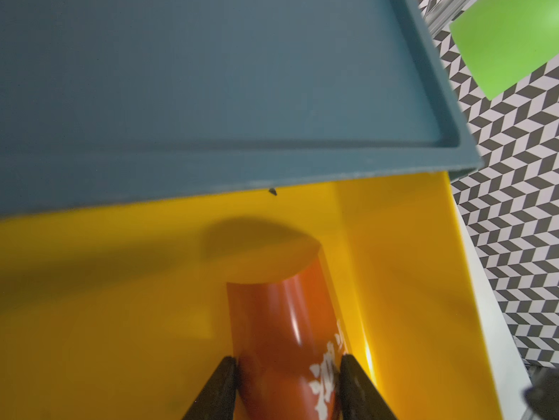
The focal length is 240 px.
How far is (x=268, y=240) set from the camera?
0.12 metres

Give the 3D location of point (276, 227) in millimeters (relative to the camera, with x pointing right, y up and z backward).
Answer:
(-1, -8, -119)

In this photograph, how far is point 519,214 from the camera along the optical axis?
19.00 inches

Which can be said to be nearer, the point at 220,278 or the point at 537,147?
the point at 220,278

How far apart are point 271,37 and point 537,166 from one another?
1.982ft

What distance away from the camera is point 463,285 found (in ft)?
0.34

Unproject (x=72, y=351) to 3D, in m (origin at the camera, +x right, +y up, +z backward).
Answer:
(-0.071, -0.045, -0.076)

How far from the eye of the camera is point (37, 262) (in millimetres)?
75

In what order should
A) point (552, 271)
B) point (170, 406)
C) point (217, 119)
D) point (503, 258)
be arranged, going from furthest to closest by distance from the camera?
1. point (503, 258)
2. point (552, 271)
3. point (170, 406)
4. point (217, 119)

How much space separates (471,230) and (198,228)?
2.115ft

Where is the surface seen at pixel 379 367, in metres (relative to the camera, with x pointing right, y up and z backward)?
(0.057, -0.085, -0.137)

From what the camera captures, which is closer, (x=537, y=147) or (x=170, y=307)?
(x=170, y=307)

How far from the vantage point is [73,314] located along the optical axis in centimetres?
7.7

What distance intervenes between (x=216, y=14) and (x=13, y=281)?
0.319 feet

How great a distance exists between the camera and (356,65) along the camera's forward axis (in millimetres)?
81

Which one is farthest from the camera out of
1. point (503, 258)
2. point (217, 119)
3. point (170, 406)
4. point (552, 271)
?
point (503, 258)

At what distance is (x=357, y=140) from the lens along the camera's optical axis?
0.07 meters

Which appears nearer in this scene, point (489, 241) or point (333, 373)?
point (333, 373)

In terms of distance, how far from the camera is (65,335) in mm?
76

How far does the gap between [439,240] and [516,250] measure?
556mm

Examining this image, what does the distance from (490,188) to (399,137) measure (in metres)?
0.59

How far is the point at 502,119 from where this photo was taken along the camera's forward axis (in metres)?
0.48

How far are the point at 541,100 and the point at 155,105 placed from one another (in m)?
0.63
